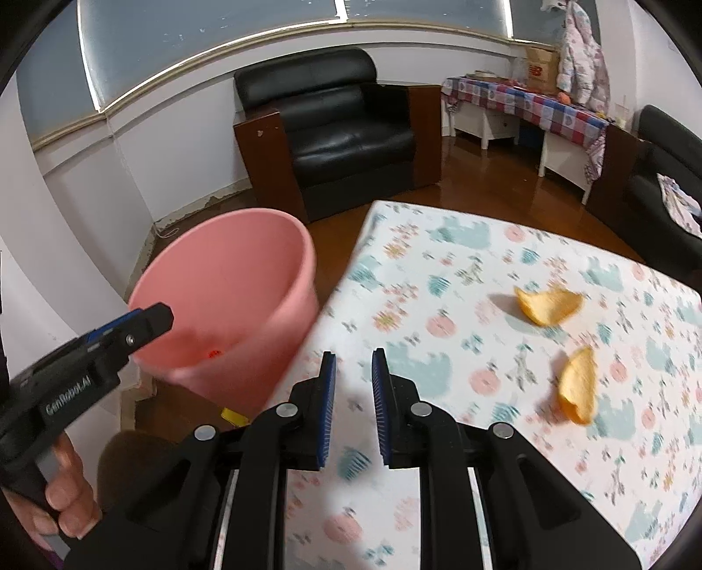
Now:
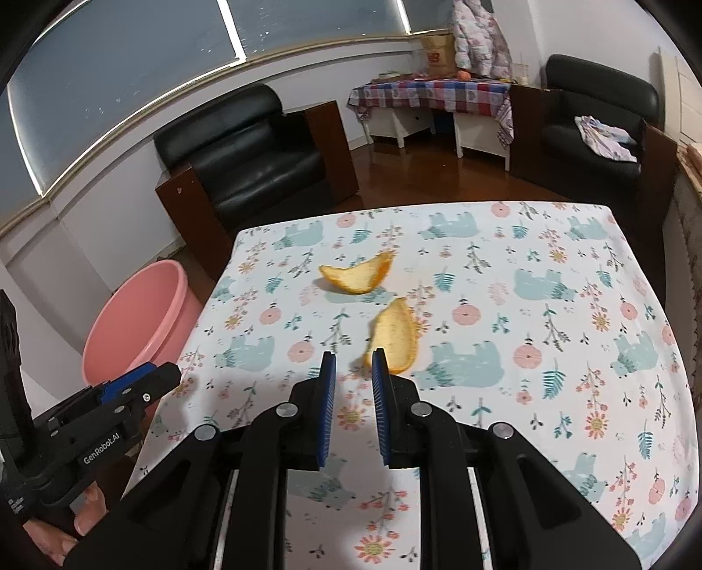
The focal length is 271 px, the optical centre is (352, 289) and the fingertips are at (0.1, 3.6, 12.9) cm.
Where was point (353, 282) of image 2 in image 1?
[538, 312]
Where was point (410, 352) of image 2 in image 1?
[589, 401]
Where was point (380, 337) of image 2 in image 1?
[564, 381]
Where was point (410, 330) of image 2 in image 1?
[590, 380]
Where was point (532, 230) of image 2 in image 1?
[656, 300]
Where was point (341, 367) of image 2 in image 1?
[526, 405]
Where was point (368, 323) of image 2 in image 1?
[550, 362]
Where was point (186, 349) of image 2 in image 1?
[313, 343]
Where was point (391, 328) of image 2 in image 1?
[575, 373]
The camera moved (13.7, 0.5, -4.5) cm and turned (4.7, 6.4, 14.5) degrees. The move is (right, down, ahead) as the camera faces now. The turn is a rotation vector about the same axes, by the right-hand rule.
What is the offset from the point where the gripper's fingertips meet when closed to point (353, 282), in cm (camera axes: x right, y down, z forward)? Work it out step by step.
Match in image 1: (538, 312)
Lens distortion: too large to triangulate
Depth ≈ 24.9 cm
Right of the camera = (x - centre x) · depth / focal length = (353 - 352) · 24.9 / 271 = 0.1 cm
Down from the camera = (y - centre y) · depth / focal length = (282 - 289) · 24.9 / 271 = -0.6 cm
From the fingertips = (right, down, depth) - fingertips = (0.1, -0.6, 24.9) - (0.1, 3.6, 12.9) = (0.0, -4.2, 12.0) cm
Between the fingers? no
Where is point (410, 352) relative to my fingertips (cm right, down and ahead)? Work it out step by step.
Match in image 1: (589, 401)
Lens distortion: too large to triangulate
Depth ≈ 18.7 cm
Right of the camera ≈ 4.1 cm
Down from the camera ≈ 4.5 cm
From the fingertips = (right, down, depth) - fingertips = (4.1, 4.5, 18.7) - (0.1, 3.6, 12.9) = (4.0, 0.9, 5.8) cm
Between the fingers? no
